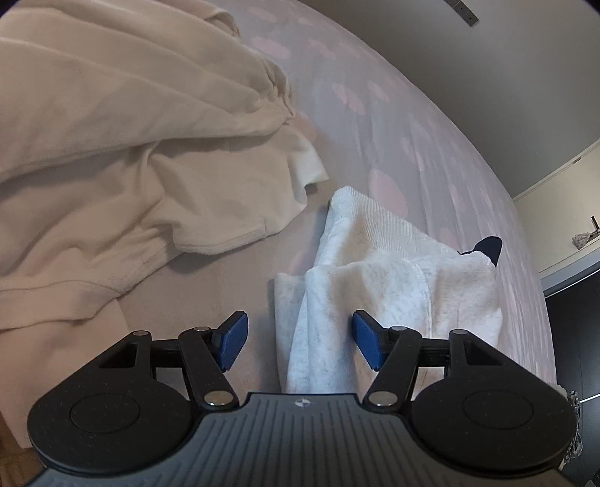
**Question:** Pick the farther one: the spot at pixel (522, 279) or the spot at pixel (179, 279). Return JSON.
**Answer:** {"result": "spot at pixel (522, 279)"}

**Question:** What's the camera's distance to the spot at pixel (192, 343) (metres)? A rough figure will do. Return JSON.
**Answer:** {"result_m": 0.09}

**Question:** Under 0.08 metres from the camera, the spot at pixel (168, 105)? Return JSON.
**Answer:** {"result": false}

